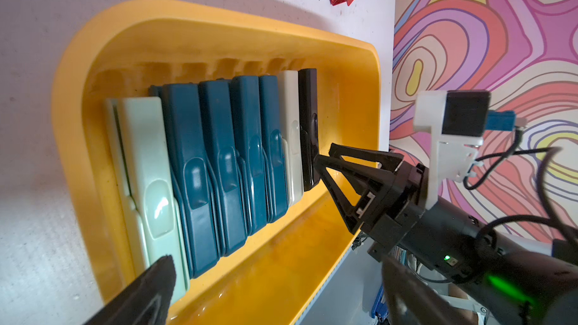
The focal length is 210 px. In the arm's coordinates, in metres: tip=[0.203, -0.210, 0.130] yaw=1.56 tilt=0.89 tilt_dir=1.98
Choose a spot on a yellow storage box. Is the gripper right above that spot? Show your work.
Yellow storage box: at (224, 309)
Where the gripper would land: (185, 213)
Offset right in the picture ~ 0.037 m
Offset up in the picture ~ -0.108 m
Picture right, in the arm's axes = (cos(yaw), sin(yaw)) = (cos(1.56), sin(1.56)) = (0.011, 1.000)
Picture up, in the arm's axes = (-sin(yaw), cos(yaw)) = (-1.000, 0.011)
Move = offset right * picture right + offset up * picture up = 0.037 * (0.011, 1.000) + (-0.108) * (-1.000, 0.011) = (0.108, 0.036) m
Target = tip + move = (0.203, -0.210) + (0.108, 0.036) = (0.311, -0.174) m
Length of the move = sqrt(0.108**2 + 0.036**2) = 0.114 m
Lined up (within 0.02 m)? 0.114 >= 0.02, so no
